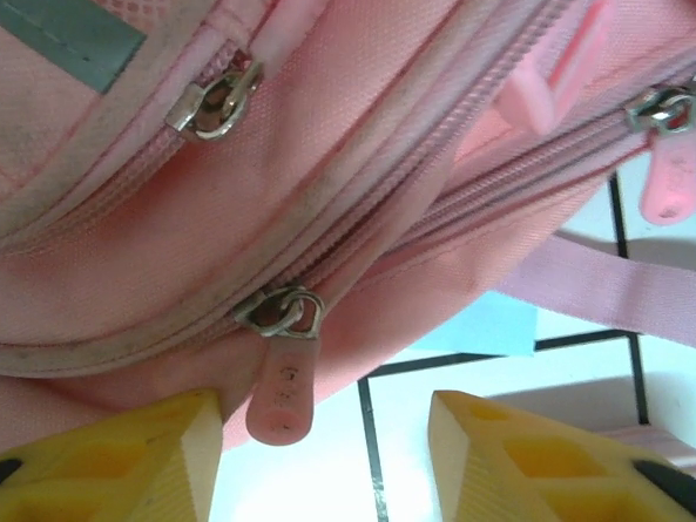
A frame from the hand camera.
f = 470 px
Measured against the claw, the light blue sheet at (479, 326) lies right.
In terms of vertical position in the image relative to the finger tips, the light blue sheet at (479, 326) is further up.
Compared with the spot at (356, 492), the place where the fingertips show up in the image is higher.
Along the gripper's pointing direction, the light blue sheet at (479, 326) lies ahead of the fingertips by 64 mm.
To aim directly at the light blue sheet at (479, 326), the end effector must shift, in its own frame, down.
